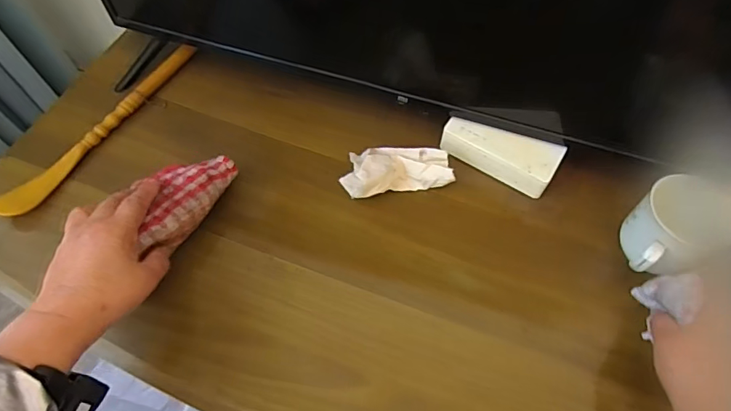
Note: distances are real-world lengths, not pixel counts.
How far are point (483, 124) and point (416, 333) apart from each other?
0.248 m

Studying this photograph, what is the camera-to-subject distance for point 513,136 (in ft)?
1.731

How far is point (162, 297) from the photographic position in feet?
1.507

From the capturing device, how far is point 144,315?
44.7cm

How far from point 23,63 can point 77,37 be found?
399mm

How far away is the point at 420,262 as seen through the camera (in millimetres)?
491

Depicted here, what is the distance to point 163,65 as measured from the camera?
60.3cm

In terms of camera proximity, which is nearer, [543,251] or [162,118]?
[543,251]

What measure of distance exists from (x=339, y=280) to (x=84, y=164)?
316 mm

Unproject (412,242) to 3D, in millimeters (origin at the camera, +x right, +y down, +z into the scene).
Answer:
(51, 39, 502)

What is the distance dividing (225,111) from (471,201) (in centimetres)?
31.4

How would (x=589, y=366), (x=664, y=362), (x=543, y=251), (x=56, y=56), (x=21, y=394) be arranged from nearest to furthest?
(x=21, y=394), (x=664, y=362), (x=589, y=366), (x=543, y=251), (x=56, y=56)

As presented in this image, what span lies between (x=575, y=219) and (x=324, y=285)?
28.5cm

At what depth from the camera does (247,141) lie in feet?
1.850

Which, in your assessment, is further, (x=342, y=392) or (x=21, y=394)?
(x=342, y=392)

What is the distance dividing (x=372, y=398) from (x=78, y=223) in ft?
0.976

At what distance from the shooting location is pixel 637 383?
0.428 metres

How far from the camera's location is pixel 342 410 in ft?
1.380

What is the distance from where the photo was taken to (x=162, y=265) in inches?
17.05

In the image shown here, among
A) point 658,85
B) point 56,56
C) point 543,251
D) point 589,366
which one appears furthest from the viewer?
point 56,56

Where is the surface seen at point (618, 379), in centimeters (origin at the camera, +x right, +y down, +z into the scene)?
(24.3, 16.7, 44.0)

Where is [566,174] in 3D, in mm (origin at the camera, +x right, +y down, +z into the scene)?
(237, -37, 543)
